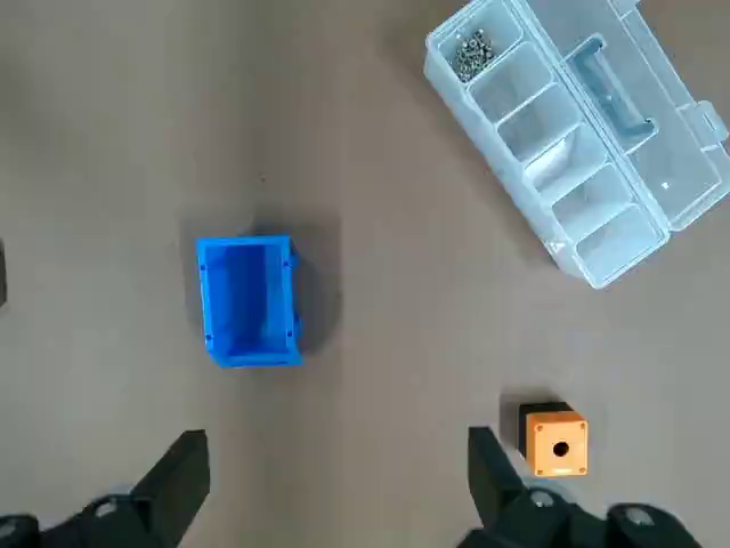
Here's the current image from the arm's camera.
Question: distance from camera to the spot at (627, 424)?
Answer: 0.648 meters

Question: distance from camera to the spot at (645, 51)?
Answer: 0.525 meters

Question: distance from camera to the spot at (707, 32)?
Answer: 0.578 meters

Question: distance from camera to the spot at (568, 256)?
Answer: 0.544 meters

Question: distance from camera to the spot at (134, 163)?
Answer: 0.601 meters

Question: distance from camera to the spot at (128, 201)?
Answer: 0.608 meters

